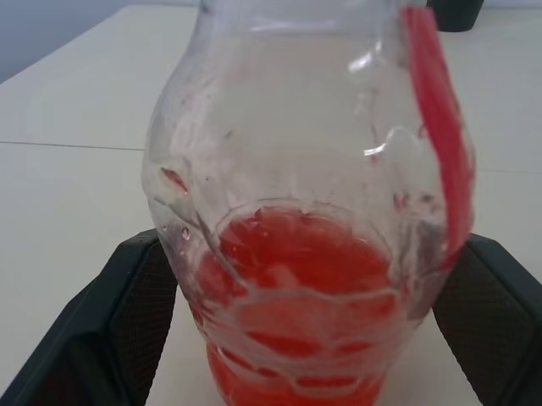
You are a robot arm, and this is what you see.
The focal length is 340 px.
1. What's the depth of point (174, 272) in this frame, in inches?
Depth: 3.3 inches.
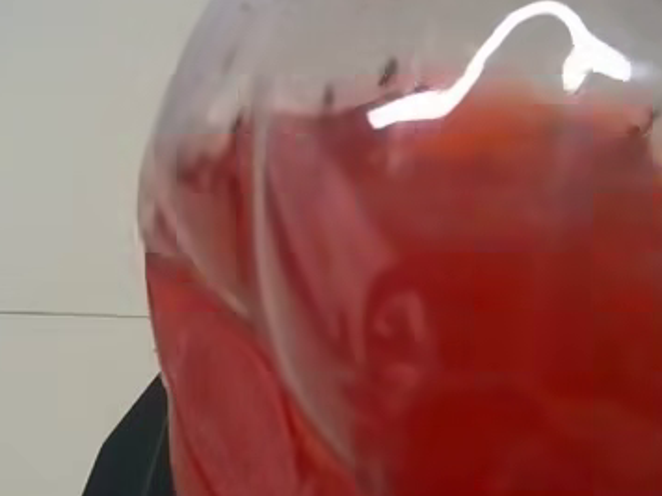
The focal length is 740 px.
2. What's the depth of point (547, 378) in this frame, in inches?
Depth: 6.1 inches.
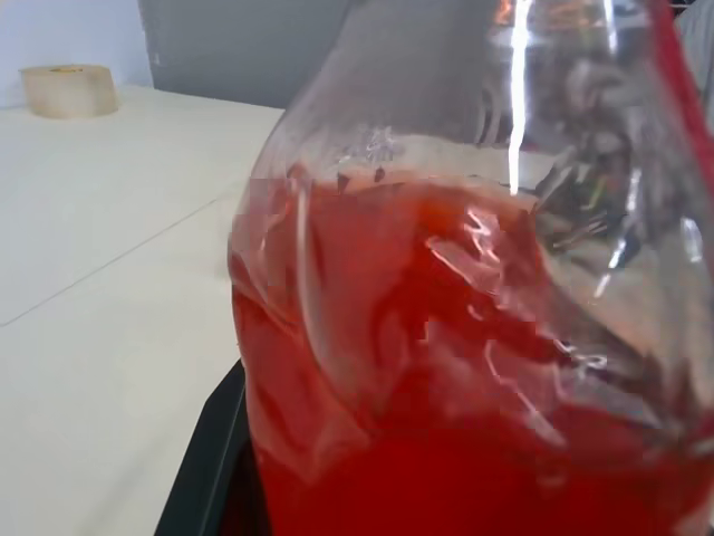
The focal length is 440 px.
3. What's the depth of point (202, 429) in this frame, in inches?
Depth: 2.7 inches.
